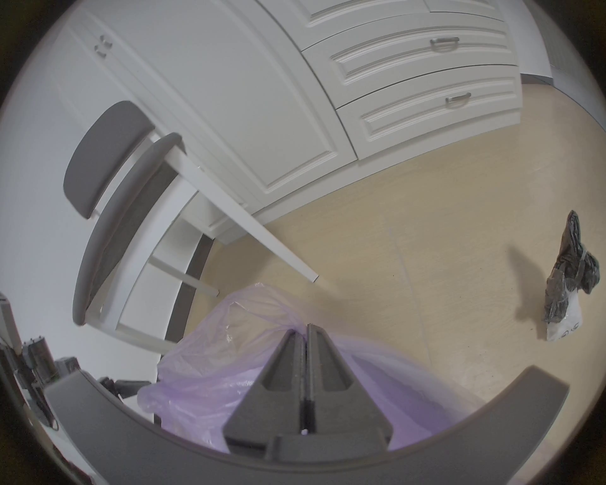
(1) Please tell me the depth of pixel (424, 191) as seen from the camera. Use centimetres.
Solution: Estimated at 38.7cm.
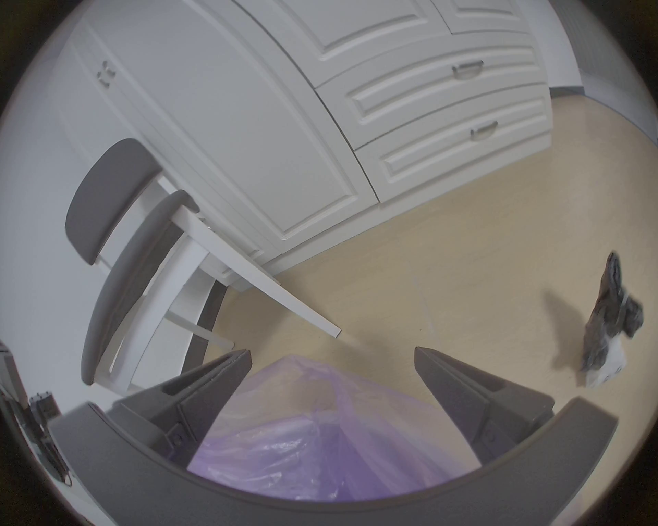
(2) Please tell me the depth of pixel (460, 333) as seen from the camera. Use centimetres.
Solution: Estimated at 28.0cm.
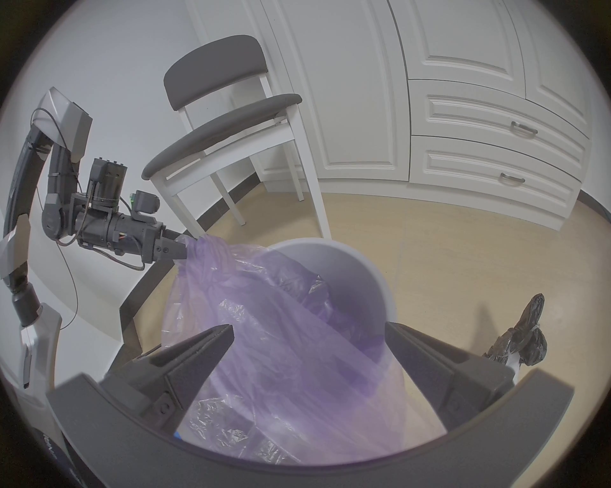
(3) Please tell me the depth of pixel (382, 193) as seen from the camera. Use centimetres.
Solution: Estimated at 65.7cm.
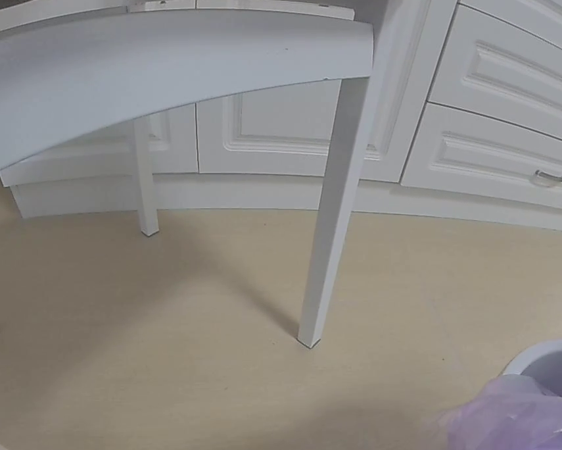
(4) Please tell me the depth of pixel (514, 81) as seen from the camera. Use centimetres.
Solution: Estimated at 56.2cm.
